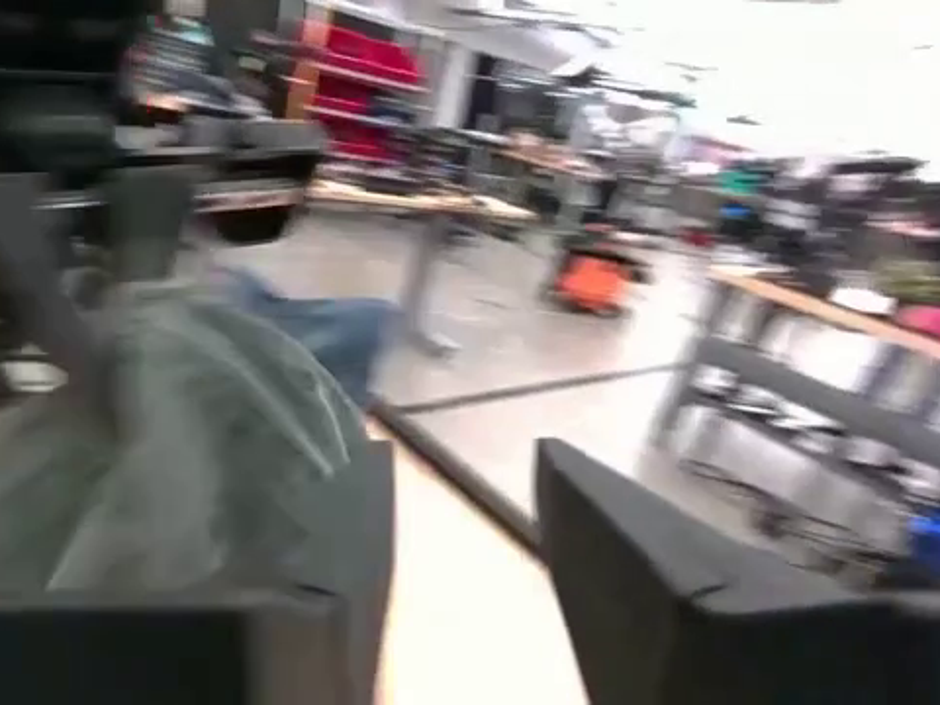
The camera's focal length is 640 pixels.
What side-to-side motion aligns the claw with the hat located at x=143, y=470? Measure in mm. Format: JSON Use signs: + is right. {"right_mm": -77}
What depth does the camera see the hat located at x=143, y=470 at? Measure in mm. Format: JSON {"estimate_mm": 165}
